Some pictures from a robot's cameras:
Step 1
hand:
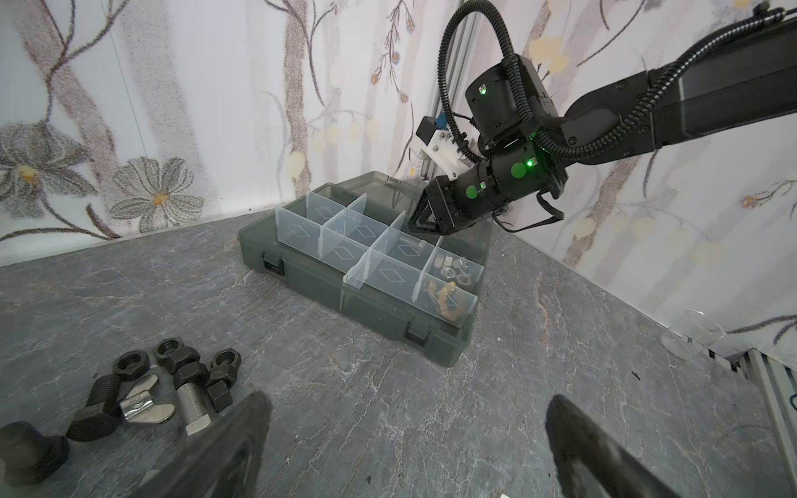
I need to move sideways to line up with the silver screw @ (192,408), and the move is 0.168 m left.
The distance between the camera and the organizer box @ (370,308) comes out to 0.307 m.
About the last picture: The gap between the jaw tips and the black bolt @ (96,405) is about 0.251 m.
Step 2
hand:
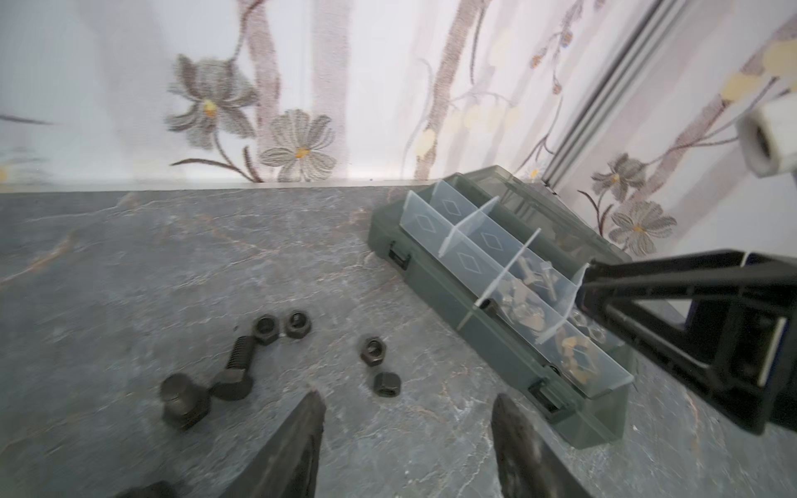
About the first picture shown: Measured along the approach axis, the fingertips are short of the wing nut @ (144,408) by 0.078 m.
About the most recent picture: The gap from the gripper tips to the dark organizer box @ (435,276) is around 0.195 m.
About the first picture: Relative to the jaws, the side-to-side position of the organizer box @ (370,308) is 0.038 m left.
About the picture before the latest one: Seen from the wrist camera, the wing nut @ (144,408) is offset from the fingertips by 0.198 m left.
